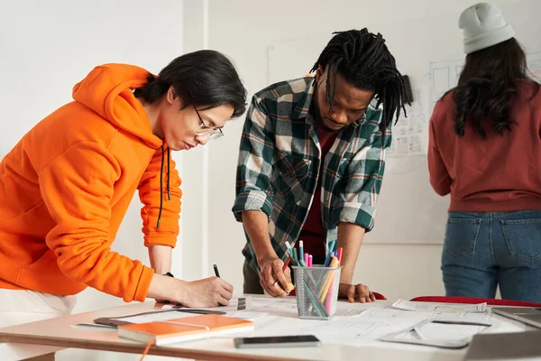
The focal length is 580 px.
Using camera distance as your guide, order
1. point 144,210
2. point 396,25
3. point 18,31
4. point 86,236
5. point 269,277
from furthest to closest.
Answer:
point 396,25
point 18,31
point 144,210
point 269,277
point 86,236

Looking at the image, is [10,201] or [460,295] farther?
[460,295]

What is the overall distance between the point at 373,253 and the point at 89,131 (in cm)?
201

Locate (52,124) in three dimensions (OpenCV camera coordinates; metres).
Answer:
(-0.46, -0.12, 1.23)

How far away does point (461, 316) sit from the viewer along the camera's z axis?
1103 mm

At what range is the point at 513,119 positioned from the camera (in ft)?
6.10

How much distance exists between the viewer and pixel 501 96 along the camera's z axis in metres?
1.87

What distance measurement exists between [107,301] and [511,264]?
1.57m

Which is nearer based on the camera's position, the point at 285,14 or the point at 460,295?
the point at 460,295

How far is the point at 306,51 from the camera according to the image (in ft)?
10.4

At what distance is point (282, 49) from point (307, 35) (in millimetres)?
156

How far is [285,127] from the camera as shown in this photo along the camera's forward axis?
168 centimetres

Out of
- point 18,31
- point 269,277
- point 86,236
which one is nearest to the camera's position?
point 86,236

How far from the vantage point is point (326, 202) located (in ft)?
5.53

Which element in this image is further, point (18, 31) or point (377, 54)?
point (18, 31)

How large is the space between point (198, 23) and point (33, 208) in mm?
2307

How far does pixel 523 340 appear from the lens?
0.81 meters

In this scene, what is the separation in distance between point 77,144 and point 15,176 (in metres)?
0.23

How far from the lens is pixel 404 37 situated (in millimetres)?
2918

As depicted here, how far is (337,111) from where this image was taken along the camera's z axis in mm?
1466

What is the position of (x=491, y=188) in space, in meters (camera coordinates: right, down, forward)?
(0.71, 0.02, 1.86)

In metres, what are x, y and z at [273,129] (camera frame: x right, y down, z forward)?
(0.01, -0.15, 1.70)

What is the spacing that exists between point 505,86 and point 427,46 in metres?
1.04
